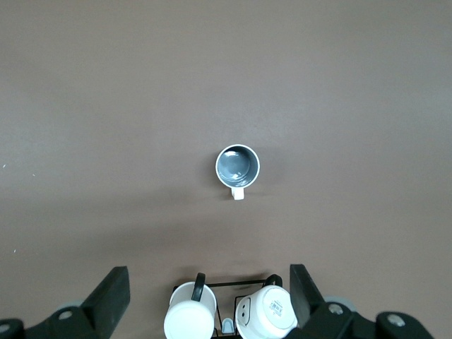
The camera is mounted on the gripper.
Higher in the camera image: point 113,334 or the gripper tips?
the gripper tips
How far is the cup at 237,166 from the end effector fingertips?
0.440m
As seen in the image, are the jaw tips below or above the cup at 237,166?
below
